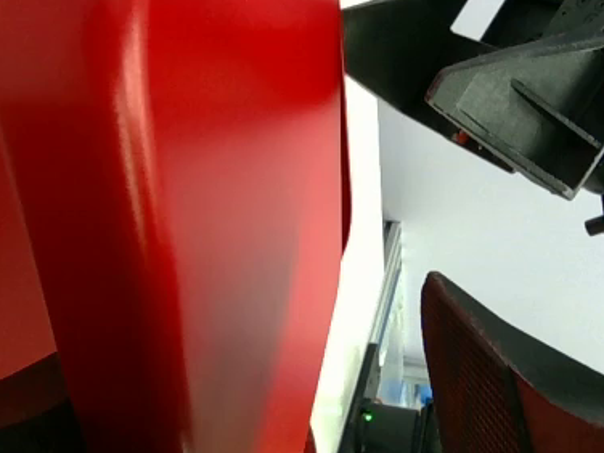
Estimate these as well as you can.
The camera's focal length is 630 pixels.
What distance is there between the spot at 206,63 and the spot at 545,413 in mm? No need to be exact. Just the number.
55
How far into the scene is the spot at 513,92, counting from the camera in mm? No need to be exact. Just the number.
226
Work out how far the spot at 545,413 is from the camera's viewpoint. [mm] No need to be exact. Just the number.
71
What's the depth to the spot at 118,317 in mm? No need to be exact. Just the number.
65
What's the range from the camera to the spot at 206,63 in mm? No need to be exact. Just the number.
73
Estimate how far from the lens the spot at 550,341 is. [mm] No need to be exact. Just the number.
924
